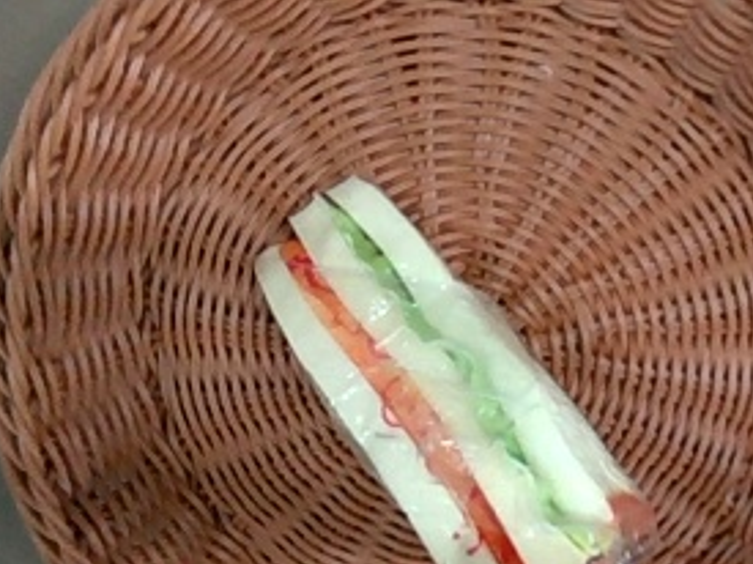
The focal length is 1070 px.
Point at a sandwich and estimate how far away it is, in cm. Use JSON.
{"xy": [450, 403], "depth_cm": 27.8}
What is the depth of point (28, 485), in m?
0.332
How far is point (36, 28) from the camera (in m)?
0.345
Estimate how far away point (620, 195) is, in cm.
34.0
